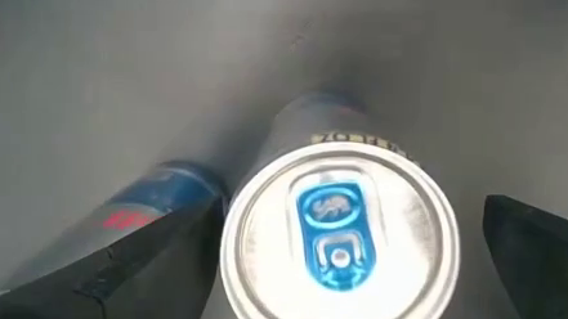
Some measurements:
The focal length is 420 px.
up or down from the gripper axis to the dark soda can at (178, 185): down
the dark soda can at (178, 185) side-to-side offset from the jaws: left 7.7 cm
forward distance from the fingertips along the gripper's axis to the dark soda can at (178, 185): 7.8 cm
